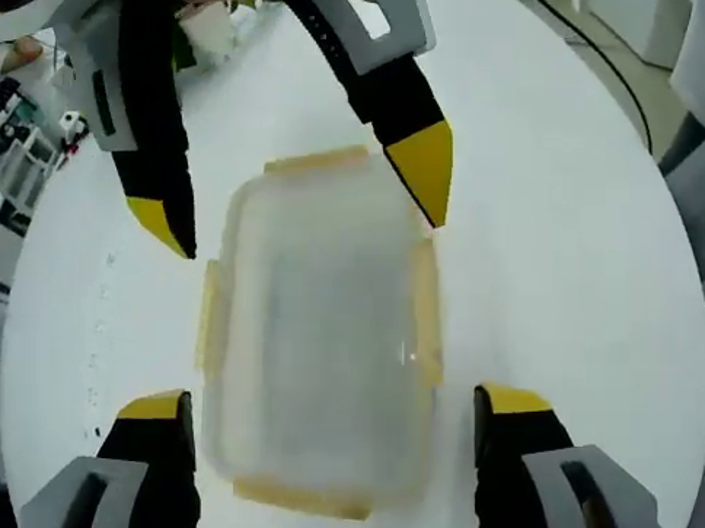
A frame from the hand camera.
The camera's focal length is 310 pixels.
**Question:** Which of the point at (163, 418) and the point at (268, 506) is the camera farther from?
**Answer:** The point at (268, 506)

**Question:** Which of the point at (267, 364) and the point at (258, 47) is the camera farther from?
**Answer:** The point at (258, 47)

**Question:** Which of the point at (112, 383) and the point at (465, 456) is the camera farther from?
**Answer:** The point at (112, 383)

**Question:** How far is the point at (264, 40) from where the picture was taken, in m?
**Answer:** Approx. 0.398 metres

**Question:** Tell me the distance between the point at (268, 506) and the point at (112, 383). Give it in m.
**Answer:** Approx. 0.202 metres

